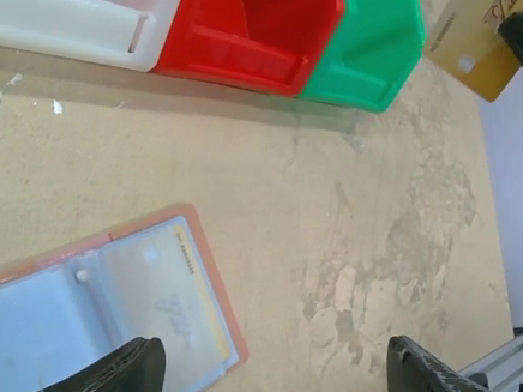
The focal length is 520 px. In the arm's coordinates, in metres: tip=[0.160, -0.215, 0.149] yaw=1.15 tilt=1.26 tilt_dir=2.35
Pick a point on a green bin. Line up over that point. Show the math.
Green bin: pixel (376, 46)
Going straight down, the gripper lands at: (52, 365)
Error right in the picture ≈ 0.217 m
Error up in the picture ≈ 0.277 m
Picture right, in the arm's axes = (cos(yaw), sin(yaw)) = (cos(1.15), sin(1.15)) = (0.408, 0.913)
Picture up, in the arm's axes = (-sin(yaw), cos(yaw)) = (-0.913, 0.408)
Move = error right · picture right + error up · picture up = 0.217 · (0.408, 0.913) + 0.277 · (-0.913, 0.408) = (-0.164, 0.311) m
Target = tip + move = (0.160, -0.215) + (-0.164, 0.311) = (-0.004, 0.096) m
Distance to move = √((-0.164)² + 0.311²) = 0.352 m
Lined up already (within 0.02 m)? 0.352 ≥ 0.02, so no
